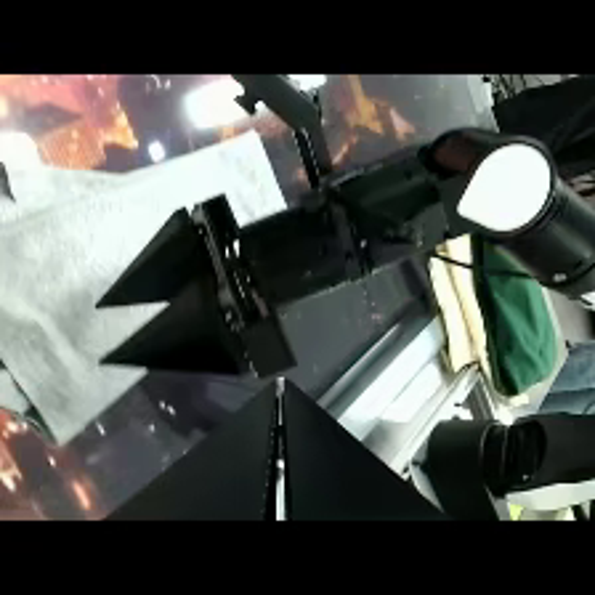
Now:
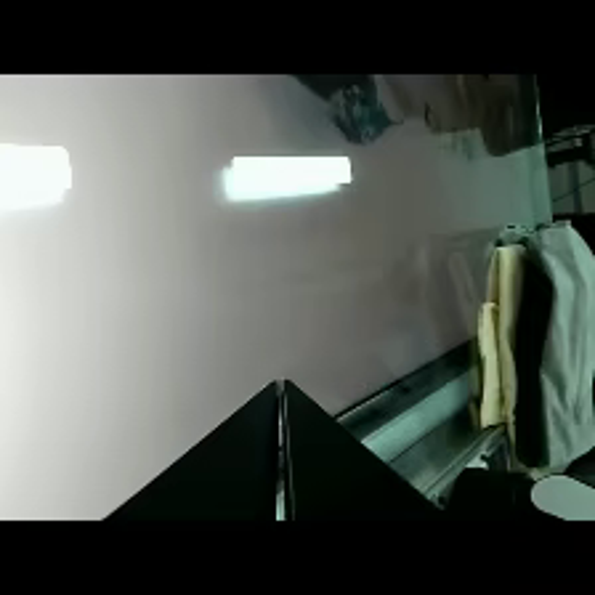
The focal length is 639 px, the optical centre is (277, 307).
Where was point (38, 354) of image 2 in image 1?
out of view
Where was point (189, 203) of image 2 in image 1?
[85, 302]
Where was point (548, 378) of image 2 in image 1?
[510, 312]
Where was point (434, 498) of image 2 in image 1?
[408, 464]
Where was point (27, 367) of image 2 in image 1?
out of view
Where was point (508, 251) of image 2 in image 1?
hidden
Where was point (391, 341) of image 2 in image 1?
[338, 332]
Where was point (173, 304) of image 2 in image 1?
[94, 402]
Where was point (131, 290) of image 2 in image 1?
[47, 409]
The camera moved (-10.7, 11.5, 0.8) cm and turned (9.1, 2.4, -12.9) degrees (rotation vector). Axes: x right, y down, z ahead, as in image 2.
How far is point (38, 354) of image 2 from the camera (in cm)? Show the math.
Same point in image 1: out of view, so can't triangulate
Depth ≈ 37.8 cm
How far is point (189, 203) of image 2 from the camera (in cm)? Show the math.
Same point in image 1: (85, 302)
Lens distortion: small
Without the rotation = (85, 302) rotated by (-9.1, -2.4, 12.9) degrees = (49, 357)
Shift in y = 357 - 203 = 154 px
Pixels from centre = 357 - 307 = 50 px
Depth = (focal length × move down - pixels from centre × move ahead) / shift = (639 × 11.5 - 50 × 0.8) / 154 = (7348.5 - 40) / 154 = 7308.5 / 154 = 47.5 cm
